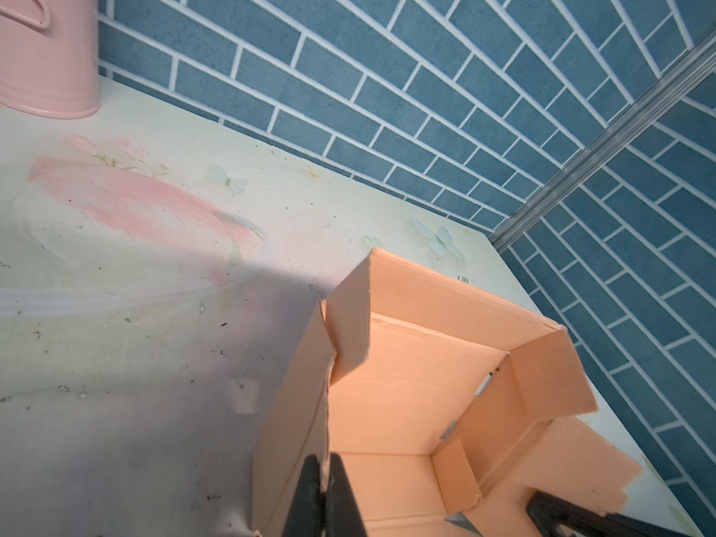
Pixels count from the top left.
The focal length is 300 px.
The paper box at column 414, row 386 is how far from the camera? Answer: Around 19.3 centimetres.
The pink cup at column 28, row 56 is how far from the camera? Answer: Around 21.5 centimetres.
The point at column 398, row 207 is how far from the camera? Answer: Around 56.5 centimetres.
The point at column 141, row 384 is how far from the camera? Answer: Around 15.9 centimetres.
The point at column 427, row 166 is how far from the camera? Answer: Around 58.5 centimetres.
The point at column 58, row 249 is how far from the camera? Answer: Around 18.0 centimetres.
